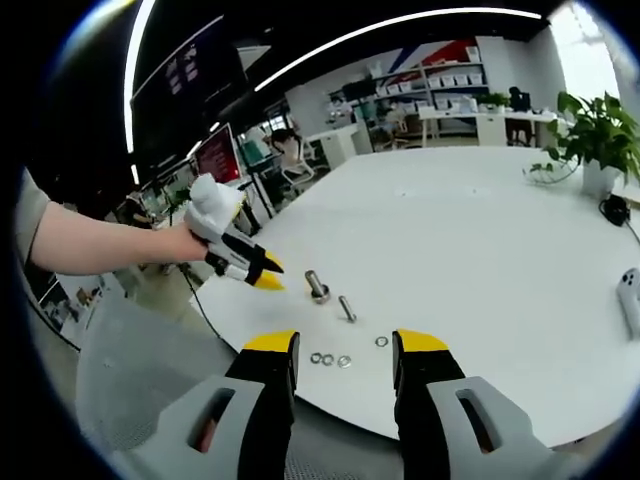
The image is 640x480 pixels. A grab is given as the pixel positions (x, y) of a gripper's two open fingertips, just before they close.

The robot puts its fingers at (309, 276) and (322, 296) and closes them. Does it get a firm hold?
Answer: Yes

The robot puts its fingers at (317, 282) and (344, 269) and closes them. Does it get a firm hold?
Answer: No

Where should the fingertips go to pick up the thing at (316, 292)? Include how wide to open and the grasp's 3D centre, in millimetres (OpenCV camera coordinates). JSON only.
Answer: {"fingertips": [[302, 286], [330, 285]], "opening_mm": 55, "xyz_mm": [-38, 81, 367]}

